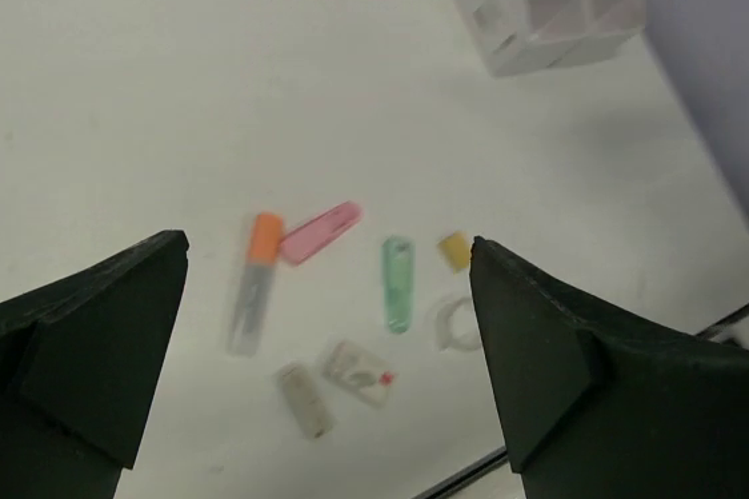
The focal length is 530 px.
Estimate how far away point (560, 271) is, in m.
0.55
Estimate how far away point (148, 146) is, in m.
0.45
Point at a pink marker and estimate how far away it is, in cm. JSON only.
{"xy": [300, 243], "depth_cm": 45.1}
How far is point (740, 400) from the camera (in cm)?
4.9
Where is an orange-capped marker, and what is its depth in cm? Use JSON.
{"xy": [256, 283], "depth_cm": 43.8}
